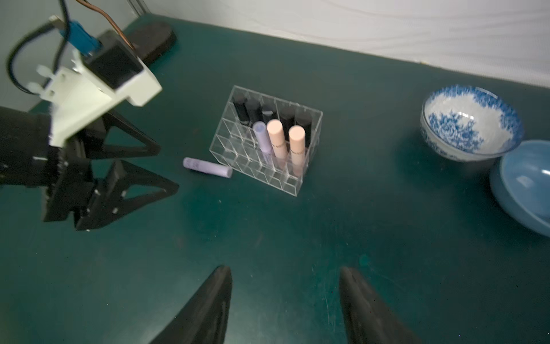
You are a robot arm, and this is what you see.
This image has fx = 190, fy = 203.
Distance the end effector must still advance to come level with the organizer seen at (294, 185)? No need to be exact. 0.19 metres
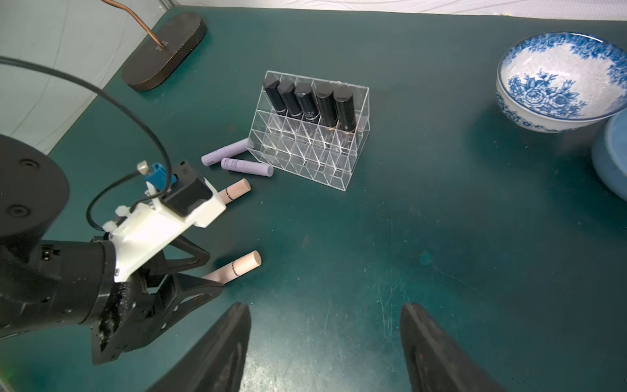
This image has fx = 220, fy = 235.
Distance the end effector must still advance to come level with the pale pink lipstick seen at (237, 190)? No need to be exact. 0.22 metres
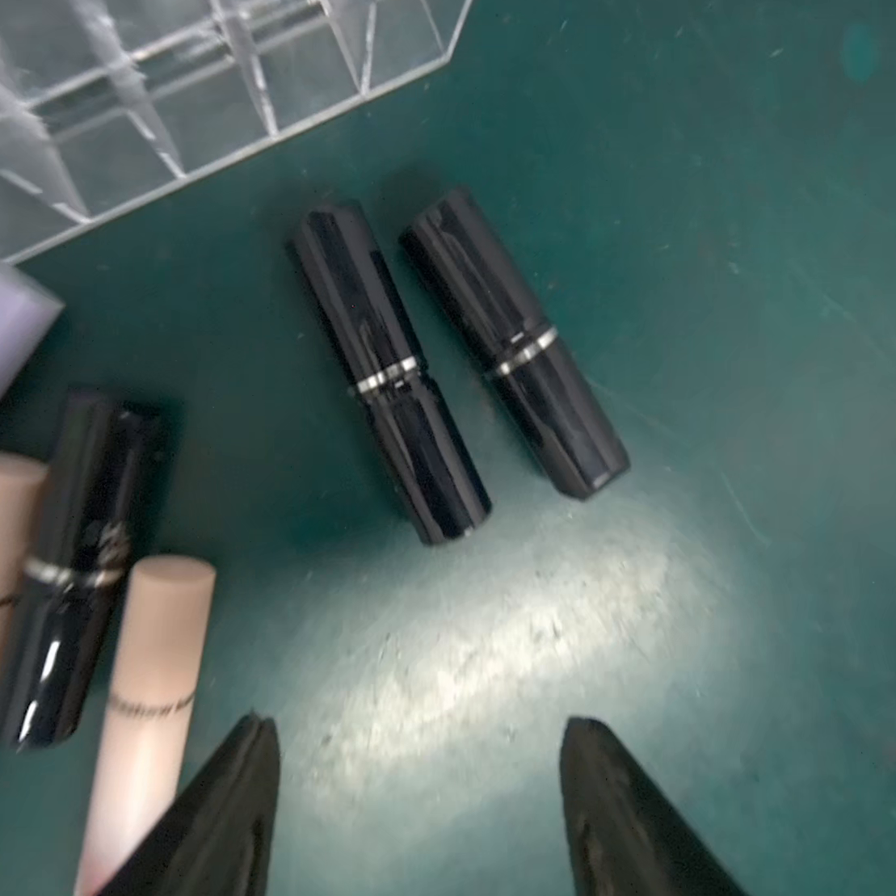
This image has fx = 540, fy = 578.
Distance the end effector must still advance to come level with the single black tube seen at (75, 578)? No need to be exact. 0.03 metres
